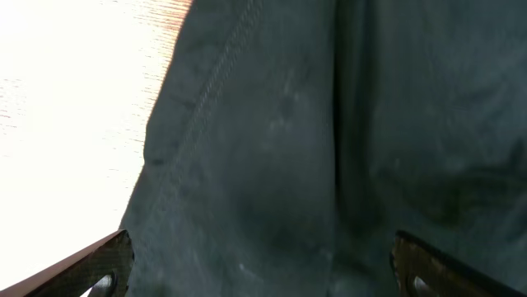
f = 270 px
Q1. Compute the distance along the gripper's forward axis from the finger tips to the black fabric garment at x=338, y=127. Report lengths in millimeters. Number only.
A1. 106

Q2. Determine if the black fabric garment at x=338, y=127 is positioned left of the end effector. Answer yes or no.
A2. no

